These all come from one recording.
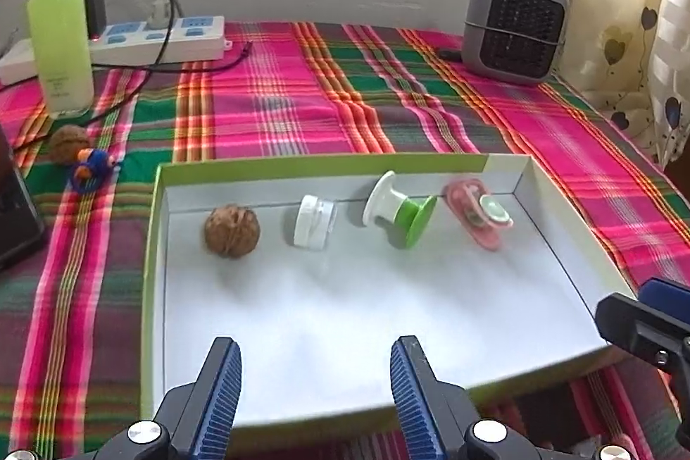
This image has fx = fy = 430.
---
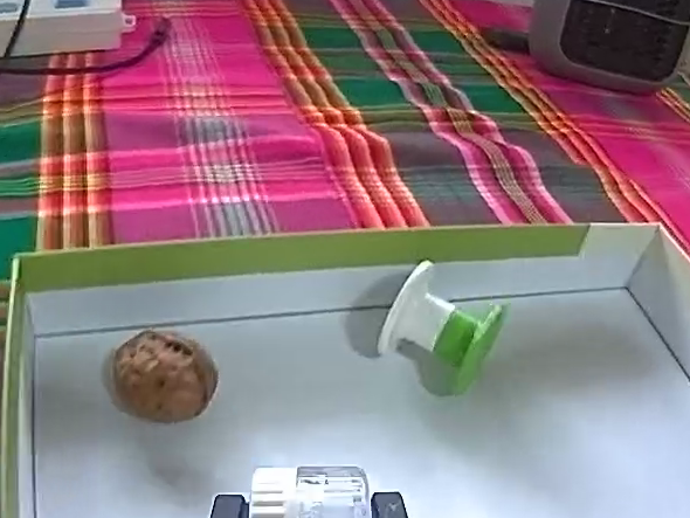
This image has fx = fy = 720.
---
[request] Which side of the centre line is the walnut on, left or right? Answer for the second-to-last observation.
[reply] left
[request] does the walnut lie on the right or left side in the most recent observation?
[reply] left
